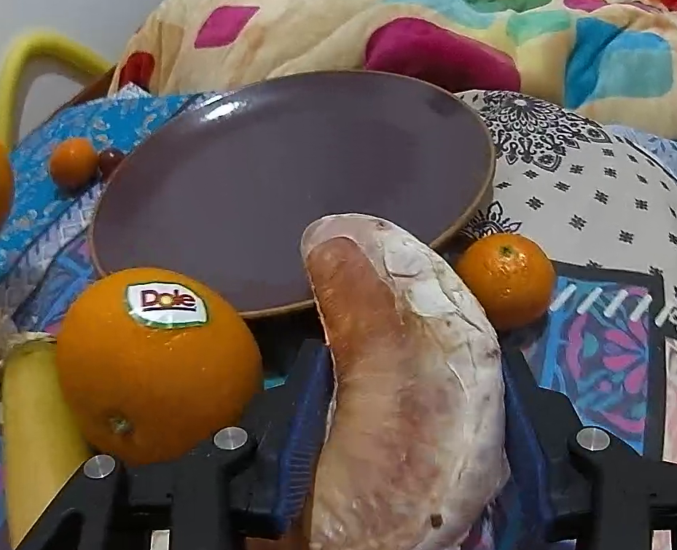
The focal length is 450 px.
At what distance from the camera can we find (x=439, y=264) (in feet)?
0.373

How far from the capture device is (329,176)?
0.214m

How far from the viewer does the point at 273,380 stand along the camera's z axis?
0.480 ft

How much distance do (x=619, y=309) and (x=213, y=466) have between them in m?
0.138

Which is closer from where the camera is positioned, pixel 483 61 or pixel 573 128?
pixel 573 128

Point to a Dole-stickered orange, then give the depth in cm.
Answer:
(157, 367), 9.6 cm

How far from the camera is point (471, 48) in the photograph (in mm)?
359

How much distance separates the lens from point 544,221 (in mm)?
169

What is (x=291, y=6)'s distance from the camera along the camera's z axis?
1.672 ft

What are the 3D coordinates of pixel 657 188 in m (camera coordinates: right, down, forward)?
(0.151, -0.040, 0.173)

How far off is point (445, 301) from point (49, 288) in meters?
0.199

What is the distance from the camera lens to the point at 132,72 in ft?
2.126

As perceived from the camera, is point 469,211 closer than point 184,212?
Yes

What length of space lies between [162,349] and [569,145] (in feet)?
0.655

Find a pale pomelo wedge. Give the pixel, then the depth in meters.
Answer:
[412,418], 0.096 meters

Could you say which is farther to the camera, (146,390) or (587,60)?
(587,60)

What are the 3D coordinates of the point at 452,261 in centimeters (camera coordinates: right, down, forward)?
(4.2, -0.5, 16.4)

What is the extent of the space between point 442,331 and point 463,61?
337 mm

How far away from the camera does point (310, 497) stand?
0.326ft
